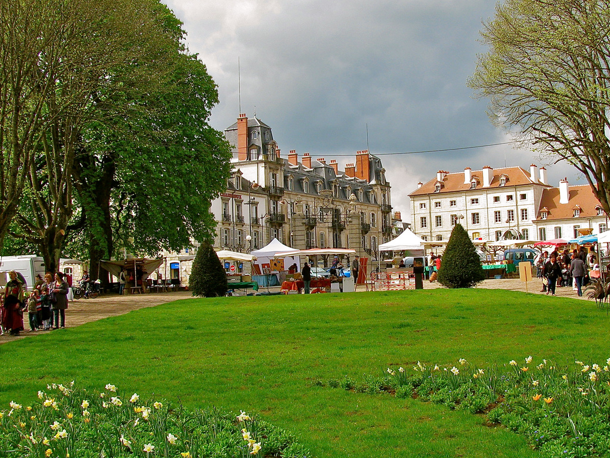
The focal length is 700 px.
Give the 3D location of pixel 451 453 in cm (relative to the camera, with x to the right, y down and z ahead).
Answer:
(121, 186, 572)

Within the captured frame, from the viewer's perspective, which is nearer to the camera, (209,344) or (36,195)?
(209,344)

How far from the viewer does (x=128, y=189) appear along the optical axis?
34.0 metres

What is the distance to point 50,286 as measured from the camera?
1817 cm

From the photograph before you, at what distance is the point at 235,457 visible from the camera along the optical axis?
5.49 m

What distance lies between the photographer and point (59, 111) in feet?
72.2

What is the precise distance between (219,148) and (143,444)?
31.2m

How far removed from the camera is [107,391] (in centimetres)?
818

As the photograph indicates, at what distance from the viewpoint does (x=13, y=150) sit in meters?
20.4

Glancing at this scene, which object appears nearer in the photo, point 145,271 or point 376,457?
point 376,457

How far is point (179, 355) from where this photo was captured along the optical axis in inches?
463

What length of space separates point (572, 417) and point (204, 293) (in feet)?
82.2

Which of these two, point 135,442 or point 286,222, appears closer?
point 135,442

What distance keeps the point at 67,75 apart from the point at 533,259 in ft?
119

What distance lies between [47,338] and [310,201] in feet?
198

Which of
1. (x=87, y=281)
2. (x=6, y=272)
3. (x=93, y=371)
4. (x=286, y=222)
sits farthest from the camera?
(x=286, y=222)

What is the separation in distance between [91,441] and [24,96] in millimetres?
18210

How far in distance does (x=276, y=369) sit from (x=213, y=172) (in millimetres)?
26225

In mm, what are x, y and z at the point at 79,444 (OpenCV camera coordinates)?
(-1864, 1782, 5842)

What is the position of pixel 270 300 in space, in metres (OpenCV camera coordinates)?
(-1.22, 2.57, 25.12)

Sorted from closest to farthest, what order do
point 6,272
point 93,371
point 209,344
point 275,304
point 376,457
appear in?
1. point 376,457
2. point 93,371
3. point 209,344
4. point 275,304
5. point 6,272

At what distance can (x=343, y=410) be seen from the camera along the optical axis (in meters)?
7.42

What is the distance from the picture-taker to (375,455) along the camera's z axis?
574 cm
